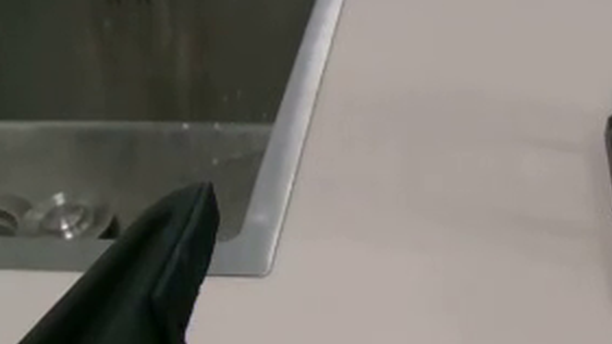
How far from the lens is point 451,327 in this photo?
31.8cm

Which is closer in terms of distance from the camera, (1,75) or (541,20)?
(541,20)

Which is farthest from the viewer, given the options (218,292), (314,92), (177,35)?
(177,35)

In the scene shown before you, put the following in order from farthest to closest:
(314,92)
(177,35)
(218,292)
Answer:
1. (177,35)
2. (314,92)
3. (218,292)

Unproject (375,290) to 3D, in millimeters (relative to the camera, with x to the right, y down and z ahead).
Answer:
(33, 57, 341)

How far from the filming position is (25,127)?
78.0cm

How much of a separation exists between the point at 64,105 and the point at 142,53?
108mm

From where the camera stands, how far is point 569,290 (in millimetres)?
323

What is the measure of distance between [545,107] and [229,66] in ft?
1.151

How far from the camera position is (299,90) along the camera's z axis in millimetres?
480

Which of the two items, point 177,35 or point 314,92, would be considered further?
point 177,35

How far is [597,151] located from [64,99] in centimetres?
54.6

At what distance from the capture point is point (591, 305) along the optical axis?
31.4cm

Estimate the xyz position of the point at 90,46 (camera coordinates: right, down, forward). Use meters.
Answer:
(-0.197, -0.115, 0.727)

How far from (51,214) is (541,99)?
0.430 m

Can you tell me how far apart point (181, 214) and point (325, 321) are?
22.2 cm

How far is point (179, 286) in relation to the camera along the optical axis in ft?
0.365

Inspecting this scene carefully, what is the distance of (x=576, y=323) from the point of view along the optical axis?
1.009 ft

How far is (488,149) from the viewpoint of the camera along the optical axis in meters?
0.412

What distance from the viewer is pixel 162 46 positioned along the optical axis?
712 mm

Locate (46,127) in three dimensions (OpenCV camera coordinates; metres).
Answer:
(-0.254, -0.042, 0.776)

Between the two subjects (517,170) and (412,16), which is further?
(412,16)

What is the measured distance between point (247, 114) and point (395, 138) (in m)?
0.317
